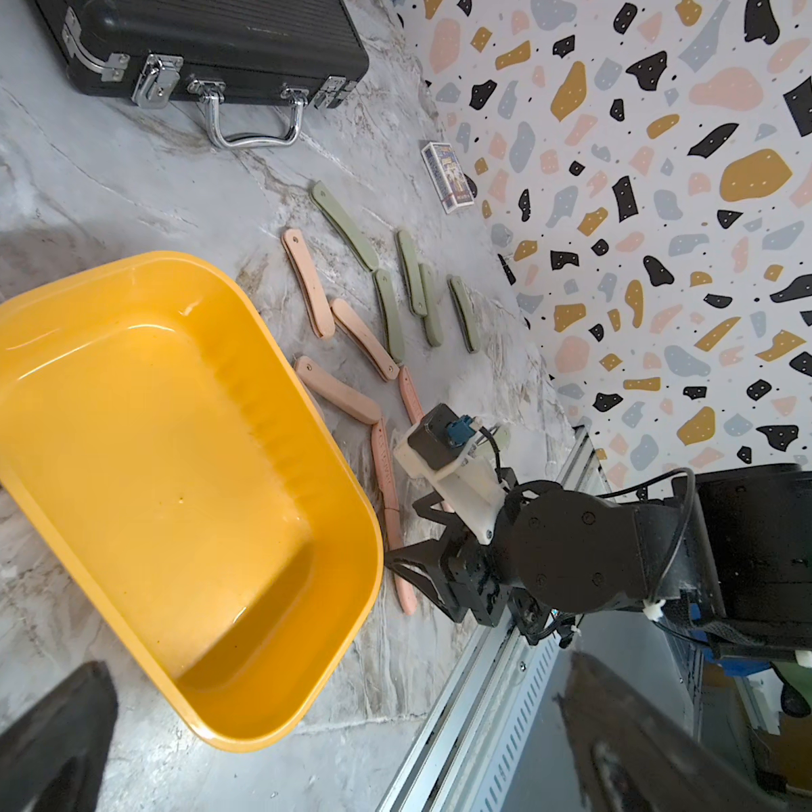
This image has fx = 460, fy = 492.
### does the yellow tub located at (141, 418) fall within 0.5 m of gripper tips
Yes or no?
yes

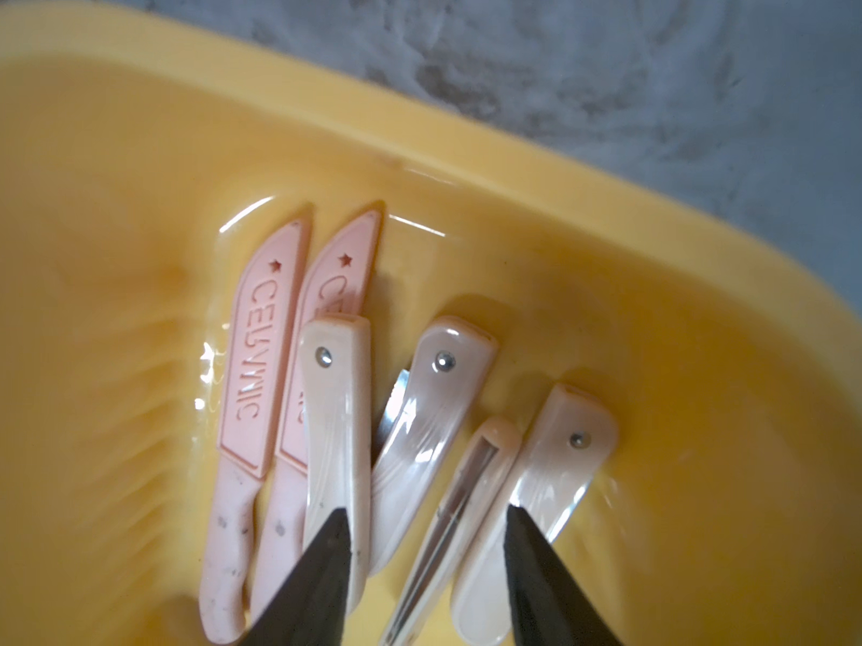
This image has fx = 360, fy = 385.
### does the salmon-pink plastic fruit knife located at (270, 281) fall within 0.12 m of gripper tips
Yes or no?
yes

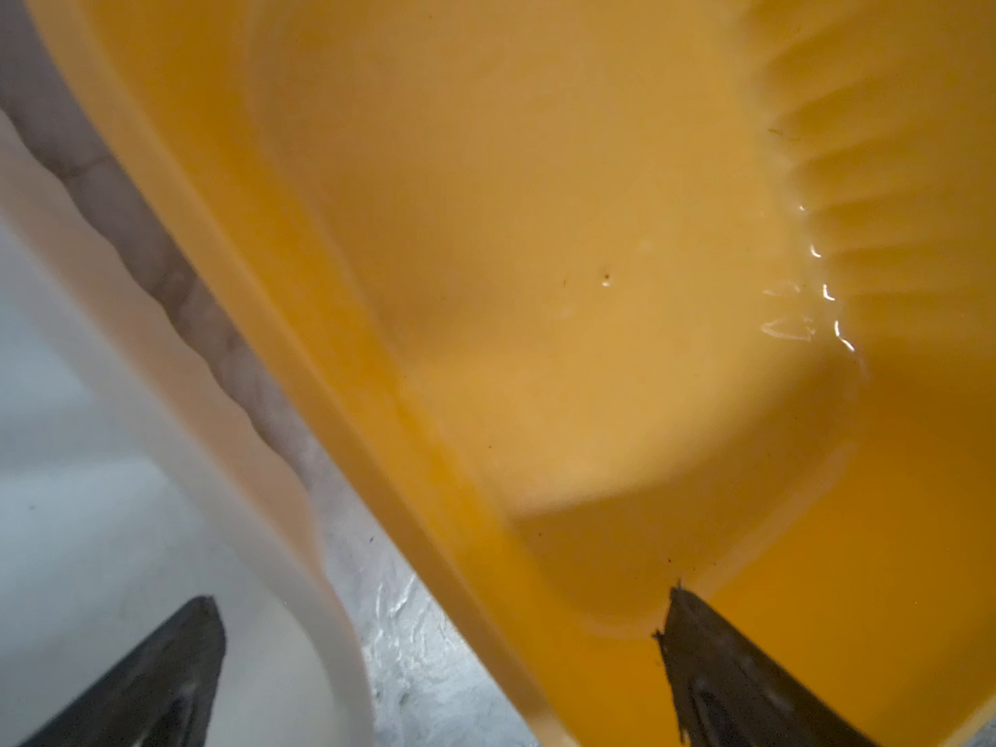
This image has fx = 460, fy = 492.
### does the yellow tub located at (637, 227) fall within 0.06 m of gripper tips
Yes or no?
no

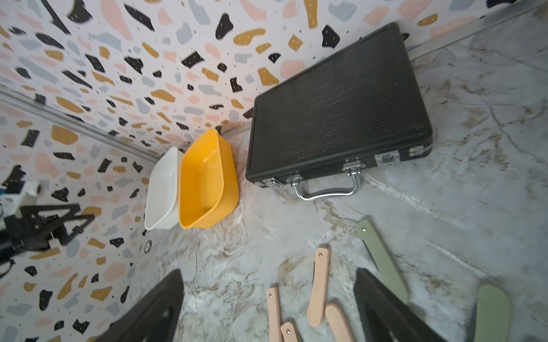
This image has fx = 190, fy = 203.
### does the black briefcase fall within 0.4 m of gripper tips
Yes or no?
yes

